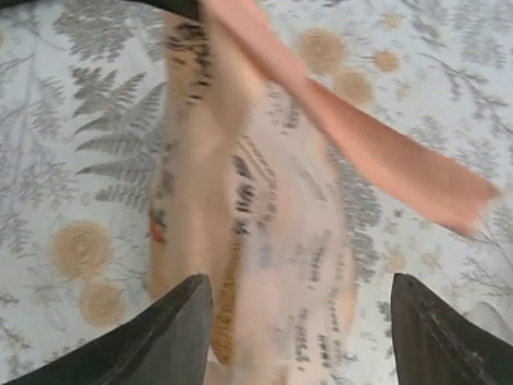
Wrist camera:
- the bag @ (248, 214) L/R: left
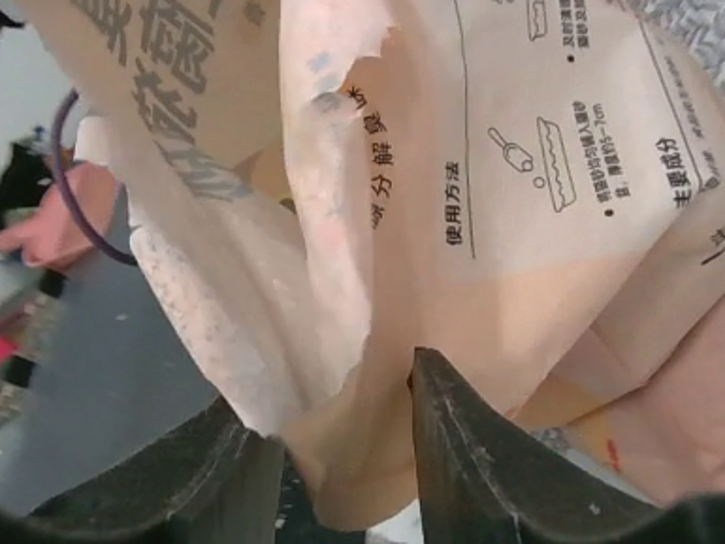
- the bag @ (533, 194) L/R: right
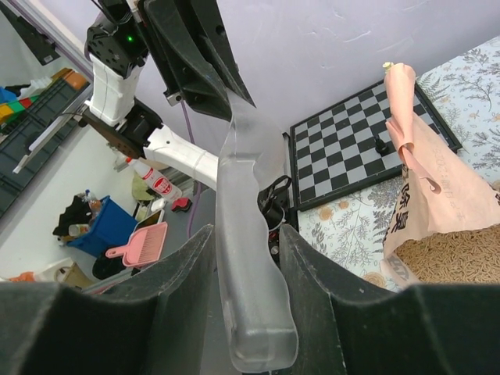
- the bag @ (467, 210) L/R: right
